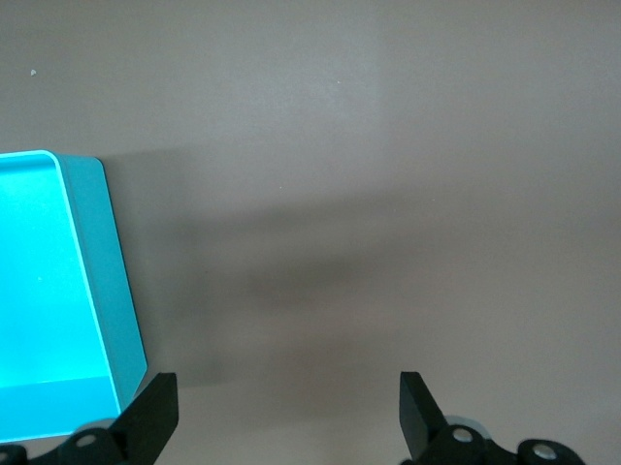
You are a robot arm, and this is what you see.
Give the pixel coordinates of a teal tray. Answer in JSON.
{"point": [108, 280]}
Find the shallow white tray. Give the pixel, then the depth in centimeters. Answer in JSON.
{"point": null, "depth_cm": null}
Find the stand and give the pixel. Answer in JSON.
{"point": null}
